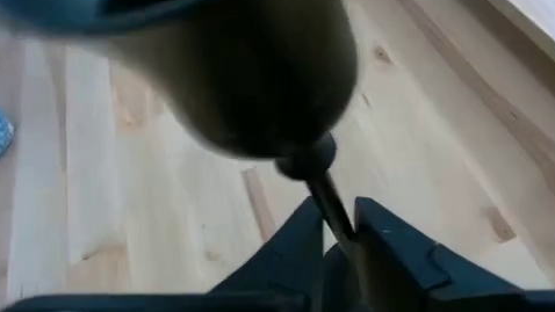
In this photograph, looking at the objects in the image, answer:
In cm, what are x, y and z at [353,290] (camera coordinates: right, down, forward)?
(4.1, 7.2, 19.9)

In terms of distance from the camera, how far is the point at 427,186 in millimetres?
219

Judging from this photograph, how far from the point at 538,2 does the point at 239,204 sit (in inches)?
8.61

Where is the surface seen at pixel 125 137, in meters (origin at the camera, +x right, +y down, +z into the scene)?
(-0.120, -0.015, 0.312)

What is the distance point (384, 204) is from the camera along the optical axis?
0.728 feet

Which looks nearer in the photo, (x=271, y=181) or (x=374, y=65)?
(x=271, y=181)

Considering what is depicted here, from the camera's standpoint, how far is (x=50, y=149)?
330mm

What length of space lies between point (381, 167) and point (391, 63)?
0.283ft

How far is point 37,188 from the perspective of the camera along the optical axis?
31.2cm

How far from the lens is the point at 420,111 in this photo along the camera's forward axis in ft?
0.803

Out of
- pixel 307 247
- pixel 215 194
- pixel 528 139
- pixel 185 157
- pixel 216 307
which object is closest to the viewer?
pixel 216 307

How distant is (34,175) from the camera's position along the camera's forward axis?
32.0 cm

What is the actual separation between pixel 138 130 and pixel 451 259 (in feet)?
0.937

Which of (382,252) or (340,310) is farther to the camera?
(340,310)

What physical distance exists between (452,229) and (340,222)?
140mm

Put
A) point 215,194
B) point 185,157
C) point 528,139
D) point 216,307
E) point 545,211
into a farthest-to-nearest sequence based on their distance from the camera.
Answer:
1. point 185,157
2. point 215,194
3. point 528,139
4. point 545,211
5. point 216,307

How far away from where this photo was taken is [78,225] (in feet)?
0.925

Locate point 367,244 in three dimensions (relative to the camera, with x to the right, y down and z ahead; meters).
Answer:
(0.021, 0.021, 0.087)

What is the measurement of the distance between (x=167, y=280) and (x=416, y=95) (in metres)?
0.202

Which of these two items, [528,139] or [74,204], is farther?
[74,204]

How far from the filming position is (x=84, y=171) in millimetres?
306

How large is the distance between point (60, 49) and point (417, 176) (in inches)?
14.62

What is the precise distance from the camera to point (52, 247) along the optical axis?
27.9cm
